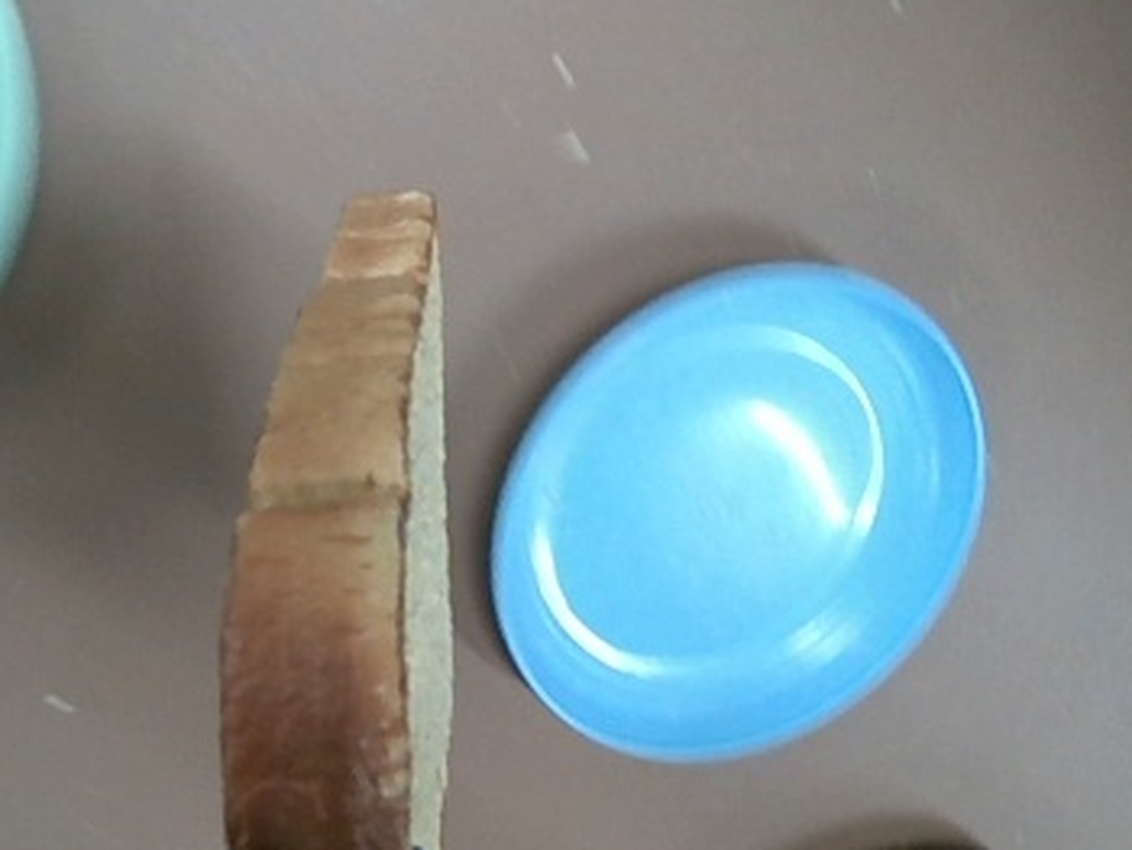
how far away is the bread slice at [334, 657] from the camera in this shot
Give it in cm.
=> Roughly 11.5 cm.
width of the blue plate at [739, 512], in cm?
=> Around 19.7 cm across.
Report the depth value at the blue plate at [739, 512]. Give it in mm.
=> About 483 mm.
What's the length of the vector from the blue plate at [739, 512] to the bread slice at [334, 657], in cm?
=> Approximately 39.0 cm.
